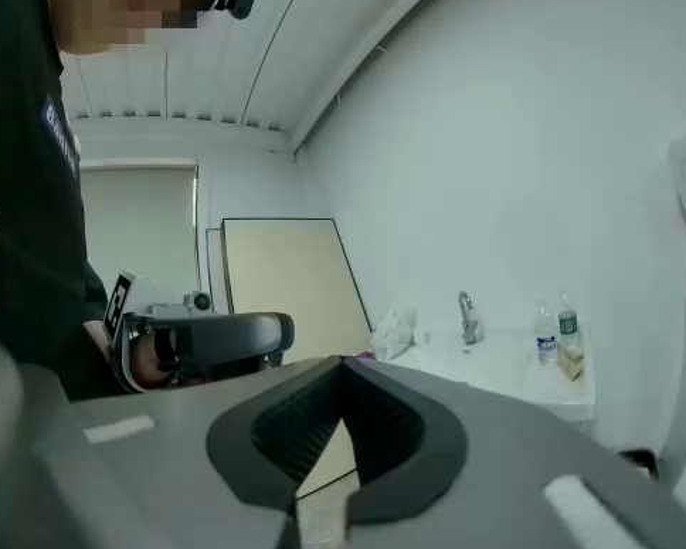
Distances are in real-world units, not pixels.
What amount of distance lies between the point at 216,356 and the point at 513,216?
1.112m

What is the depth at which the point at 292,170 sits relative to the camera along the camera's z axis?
82.37 inches

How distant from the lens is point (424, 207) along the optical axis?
3.727ft

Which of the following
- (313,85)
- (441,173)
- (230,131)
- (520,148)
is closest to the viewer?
(520,148)

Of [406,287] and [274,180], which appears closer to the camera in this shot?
[406,287]

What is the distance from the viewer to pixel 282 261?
4.753 ft

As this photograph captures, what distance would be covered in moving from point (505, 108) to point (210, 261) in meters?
2.057

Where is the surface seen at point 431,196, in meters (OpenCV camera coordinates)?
(0.498, -0.432, 1.087)

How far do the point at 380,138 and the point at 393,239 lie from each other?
2.391 ft

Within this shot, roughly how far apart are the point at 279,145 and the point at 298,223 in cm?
114.9

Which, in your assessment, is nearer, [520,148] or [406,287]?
[520,148]

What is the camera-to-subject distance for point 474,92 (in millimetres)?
767

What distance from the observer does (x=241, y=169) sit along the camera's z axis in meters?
1.811

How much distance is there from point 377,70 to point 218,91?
137.3cm

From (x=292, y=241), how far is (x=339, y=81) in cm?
140.8

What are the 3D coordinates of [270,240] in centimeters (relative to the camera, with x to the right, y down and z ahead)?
(-52.0, -23.7, 145.9)

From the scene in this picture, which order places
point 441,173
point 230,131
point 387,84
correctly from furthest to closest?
point 230,131, point 387,84, point 441,173

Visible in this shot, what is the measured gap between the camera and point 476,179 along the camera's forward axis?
0.877 metres

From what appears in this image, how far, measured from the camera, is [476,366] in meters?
0.843

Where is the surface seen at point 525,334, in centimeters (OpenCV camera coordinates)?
(81.4, 28.7, 77.5)

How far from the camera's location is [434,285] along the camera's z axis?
1.140 m

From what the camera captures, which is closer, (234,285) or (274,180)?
(234,285)

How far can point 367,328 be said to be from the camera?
1.584 m
